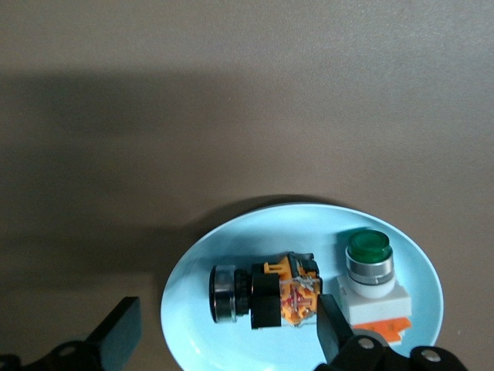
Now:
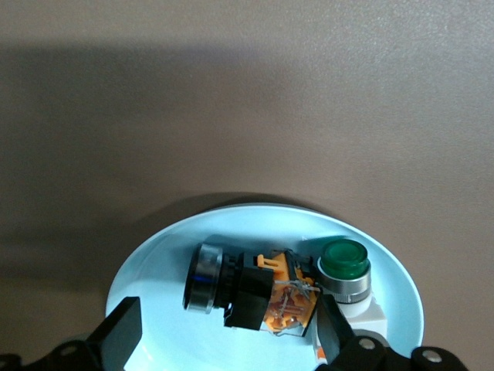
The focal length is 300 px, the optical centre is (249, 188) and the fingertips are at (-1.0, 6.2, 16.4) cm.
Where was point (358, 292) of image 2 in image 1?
[383, 274]
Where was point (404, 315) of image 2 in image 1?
[425, 295]
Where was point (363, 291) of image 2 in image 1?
[388, 274]
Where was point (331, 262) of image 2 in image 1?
[357, 249]
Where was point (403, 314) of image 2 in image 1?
[424, 294]
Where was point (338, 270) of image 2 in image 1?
[364, 256]
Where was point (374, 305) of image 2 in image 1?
[398, 286]
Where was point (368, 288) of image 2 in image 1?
[391, 271]
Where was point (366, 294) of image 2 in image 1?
[390, 276]
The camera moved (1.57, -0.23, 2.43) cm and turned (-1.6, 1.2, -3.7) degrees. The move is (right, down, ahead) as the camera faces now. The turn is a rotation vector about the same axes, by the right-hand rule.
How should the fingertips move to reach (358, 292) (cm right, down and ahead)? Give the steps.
Same point in image 1: (383, 274)
Lens distortion: small
Without the rotation = (383, 274) rotated by (1.6, -1.2, 3.7) degrees = (369, 272)
Disparity in y = 272 - 292 = -20 px
Pixels from centre = 272 - 188 = 84 px
Depth = (focal length * move down - pixels from centre * move ahead) / disparity = (300 * (-0.23) - 84 * 2.43) / (-20) = (-69 - 204.12) / (-20) = -273.12 / (-20) = 13.7 cm
Right of the camera = (x - centre x) * depth / focal length = (358 - 249) * 13.7 / 300 = 5.0 cm
Down from the camera = (y - centre y) * depth / focal length = (292 - 188) * 13.7 / 300 = 4.7 cm
Offset = (right, down, depth) - fingertips = (5.0, 4.7, 13.7) - (-1.0, 6.2, 16.4) = (6.0, -1.5, -2.7) cm
Would the fingertips close on that exact spot? no
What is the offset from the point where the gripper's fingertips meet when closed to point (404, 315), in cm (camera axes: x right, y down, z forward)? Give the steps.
Same point in image 1: (425, 295)
Lens distortion: small
Without the rotation = (425, 295) rotated by (1.6, -1.2, 3.7) degrees = (408, 295)
Disparity in y = 295 - 315 = -20 px
Pixels from centre = 295 - 188 = 107 px
Depth = (focal length * move down - pixels from centre * move ahead) / disparity = (300 * (-0.23) - 107 * 2.43) / (-20) = (-69 - 260.01) / (-20) = -329.01 / (-20) = 16.5 cm
Right of the camera = (x - centre x) * depth / focal length = (404 - 249) * 16.5 / 300 = 8.5 cm
Down from the camera = (y - centre y) * depth / focal length = (315 - 188) * 16.5 / 300 = 7.0 cm
Offset = (right, down, depth) - fingertips = (8.5, 7.0, 16.5) - (-1.0, 6.2, 16.4) = (9.5, 0.8, 0.1) cm
Would the fingertips close on that exact spot? no
